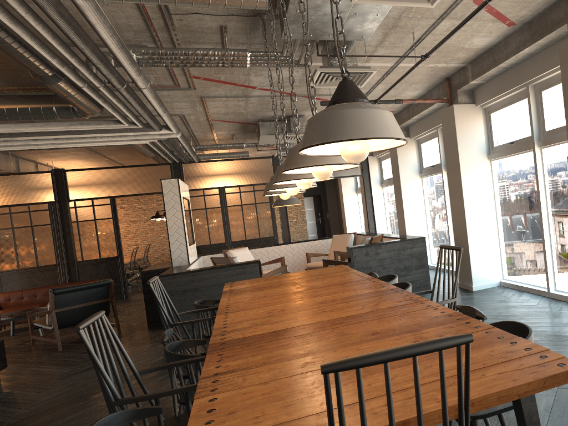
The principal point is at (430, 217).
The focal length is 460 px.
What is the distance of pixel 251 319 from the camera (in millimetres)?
2662

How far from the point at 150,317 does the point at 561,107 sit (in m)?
6.28

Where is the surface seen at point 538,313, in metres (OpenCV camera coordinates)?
(1.18, 1.04, 5.05)

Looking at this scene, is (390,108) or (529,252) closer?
(529,252)

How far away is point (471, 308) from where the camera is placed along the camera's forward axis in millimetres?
2640

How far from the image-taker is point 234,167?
9858mm

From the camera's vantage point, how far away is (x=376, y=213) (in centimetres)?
1184

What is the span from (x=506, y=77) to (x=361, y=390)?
5434 millimetres

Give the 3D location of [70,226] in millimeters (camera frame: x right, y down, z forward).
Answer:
(-6804, 169, 8731)

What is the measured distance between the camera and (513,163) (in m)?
6.27

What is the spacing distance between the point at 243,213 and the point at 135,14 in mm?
7631

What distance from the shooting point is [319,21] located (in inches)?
144

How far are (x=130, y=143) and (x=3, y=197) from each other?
12.0 ft

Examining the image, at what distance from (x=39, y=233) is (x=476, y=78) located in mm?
9468

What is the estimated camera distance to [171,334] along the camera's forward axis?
2994 mm

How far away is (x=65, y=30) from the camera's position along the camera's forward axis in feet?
9.66

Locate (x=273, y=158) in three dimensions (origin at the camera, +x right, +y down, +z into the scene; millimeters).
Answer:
(-3453, -1306, 10162)

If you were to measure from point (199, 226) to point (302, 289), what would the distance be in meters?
8.24

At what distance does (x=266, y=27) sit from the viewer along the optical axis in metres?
4.22

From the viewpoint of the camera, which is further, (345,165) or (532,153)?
(532,153)

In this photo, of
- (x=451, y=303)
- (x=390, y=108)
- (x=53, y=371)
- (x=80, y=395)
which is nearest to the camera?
(x=451, y=303)

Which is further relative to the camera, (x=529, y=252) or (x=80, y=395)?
(x=529, y=252)

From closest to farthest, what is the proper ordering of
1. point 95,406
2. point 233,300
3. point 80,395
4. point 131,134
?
point 233,300, point 95,406, point 80,395, point 131,134
